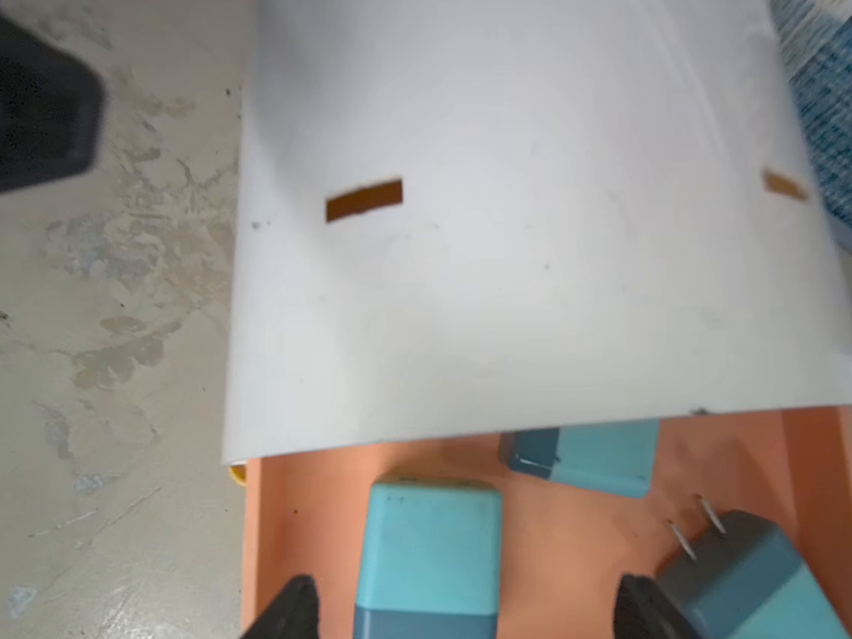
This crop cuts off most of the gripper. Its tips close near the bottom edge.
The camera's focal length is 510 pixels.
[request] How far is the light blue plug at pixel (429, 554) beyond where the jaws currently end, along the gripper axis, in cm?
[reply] Around 4.1 cm to go.
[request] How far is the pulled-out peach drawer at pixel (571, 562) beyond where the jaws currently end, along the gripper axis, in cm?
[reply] Around 6.0 cm to go.
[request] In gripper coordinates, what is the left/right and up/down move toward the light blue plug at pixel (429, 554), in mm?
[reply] Shift 13 mm left and 35 mm down.
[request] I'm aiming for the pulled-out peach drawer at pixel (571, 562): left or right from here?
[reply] Going by the photo, right.
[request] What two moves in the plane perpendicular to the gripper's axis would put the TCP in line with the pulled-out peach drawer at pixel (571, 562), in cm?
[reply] It's 3.3 cm right and 5.9 cm down.
